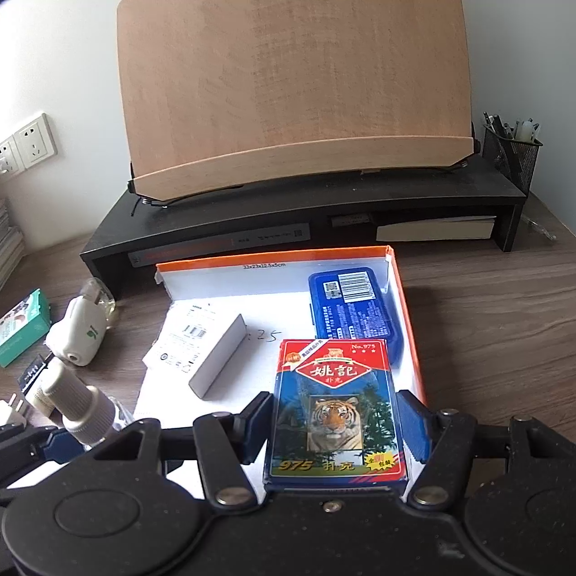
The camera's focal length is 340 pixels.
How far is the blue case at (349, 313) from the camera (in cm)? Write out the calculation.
Real size ≈ 5.8 cm
Edge pixels: (313, 318), (387, 309)
Apparent size = sqrt((387 - 313)^2 + (318 - 309)^2) = 75 px
Distance = focal length * real size / apparent size = 340 * 5.8 / 75 = 26.3 cm
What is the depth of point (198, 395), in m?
0.247
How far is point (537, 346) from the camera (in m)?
0.268
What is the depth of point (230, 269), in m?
0.307
